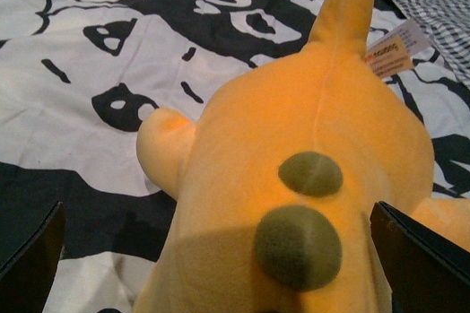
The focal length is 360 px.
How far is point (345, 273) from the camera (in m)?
0.094
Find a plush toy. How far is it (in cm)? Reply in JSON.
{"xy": [302, 186], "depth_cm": 10.5}
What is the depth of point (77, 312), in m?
0.188
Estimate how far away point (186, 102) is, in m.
0.352
